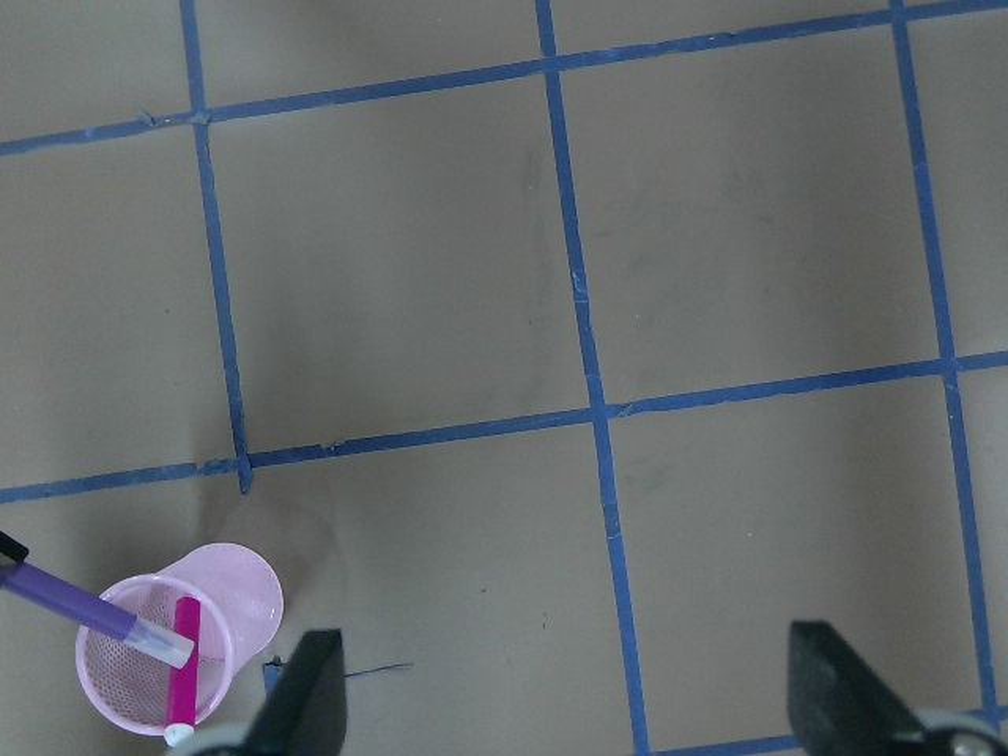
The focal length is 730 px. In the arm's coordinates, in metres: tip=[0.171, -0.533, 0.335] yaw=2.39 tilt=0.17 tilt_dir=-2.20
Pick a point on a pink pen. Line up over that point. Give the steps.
Pink pen: pixel (180, 720)
Where the gripper would land: (538, 490)
Error right in the picture: about -0.203 m
Error up in the picture: about -0.115 m
Picture right, in the arm's axes = (cos(yaw), sin(yaw)) = (cos(2.39), sin(2.39)) = (-0.731, 0.683)
Picture up, in the arm's axes = (-sin(yaw), cos(yaw)) = (-0.683, -0.731)
Move = error right * picture right + error up * picture up = -0.203 * (-0.731, 0.683) + (-0.115) * (-0.683, -0.731) = (0.227, -0.055) m
Goal = tip + move = (0.171, -0.533) + (0.227, -0.055) = (0.398, -0.588) m
Length of the move = sqrt(0.227^2 + (-0.055)^2) = 0.234 m
Lined up before moving (within 0.02 m)? 0.234 >= 0.02, so no
